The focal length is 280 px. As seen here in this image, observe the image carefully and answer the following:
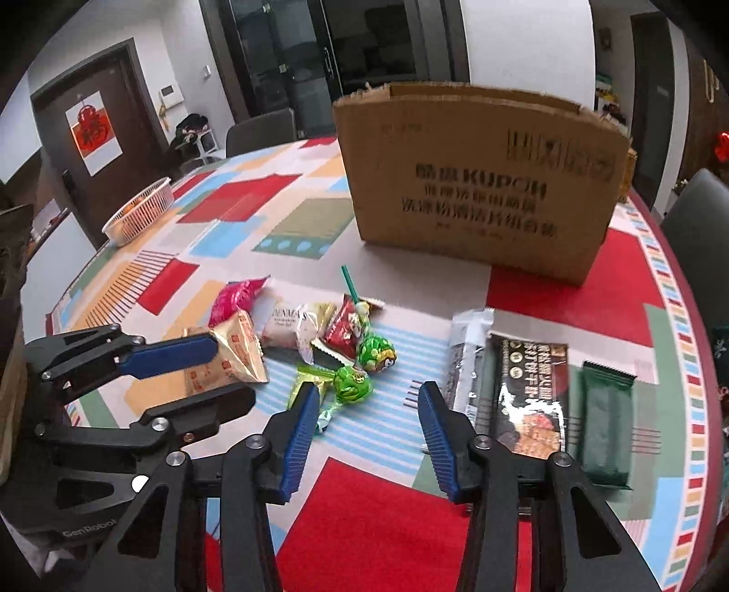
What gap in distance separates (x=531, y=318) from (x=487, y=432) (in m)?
0.101

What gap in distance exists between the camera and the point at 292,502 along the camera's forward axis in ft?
0.466

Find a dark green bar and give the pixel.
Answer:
(606, 428)

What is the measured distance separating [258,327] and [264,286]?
0.054 m

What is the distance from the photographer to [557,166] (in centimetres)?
14.1

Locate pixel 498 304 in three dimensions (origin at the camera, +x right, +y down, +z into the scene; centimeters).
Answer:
(10.6, -0.8, 21.3)

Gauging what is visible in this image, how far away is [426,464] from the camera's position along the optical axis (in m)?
0.148

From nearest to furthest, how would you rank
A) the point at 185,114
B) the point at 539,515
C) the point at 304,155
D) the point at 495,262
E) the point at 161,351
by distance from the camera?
the point at 539,515 < the point at 161,351 < the point at 495,262 < the point at 304,155 < the point at 185,114

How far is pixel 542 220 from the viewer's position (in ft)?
0.587

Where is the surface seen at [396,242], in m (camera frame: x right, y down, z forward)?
(0.027, -0.071, 0.269)

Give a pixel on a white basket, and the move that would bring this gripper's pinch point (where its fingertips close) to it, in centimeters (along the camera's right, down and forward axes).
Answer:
(139, 209), offset (-58.2, -30.0, 36.7)

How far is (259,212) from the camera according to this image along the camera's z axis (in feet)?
1.318

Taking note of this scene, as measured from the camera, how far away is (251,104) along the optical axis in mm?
1442

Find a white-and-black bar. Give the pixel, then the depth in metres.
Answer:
(469, 359), 0.170 metres

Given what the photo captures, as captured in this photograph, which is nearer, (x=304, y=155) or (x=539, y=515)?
(x=539, y=515)

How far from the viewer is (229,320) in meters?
0.212

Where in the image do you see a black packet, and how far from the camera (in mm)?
(531, 391), 148 mm

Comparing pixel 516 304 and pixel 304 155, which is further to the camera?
pixel 304 155

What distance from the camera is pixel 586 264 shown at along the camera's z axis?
7.30 inches

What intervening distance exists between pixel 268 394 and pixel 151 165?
93.35 inches

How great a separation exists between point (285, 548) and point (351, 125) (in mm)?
301
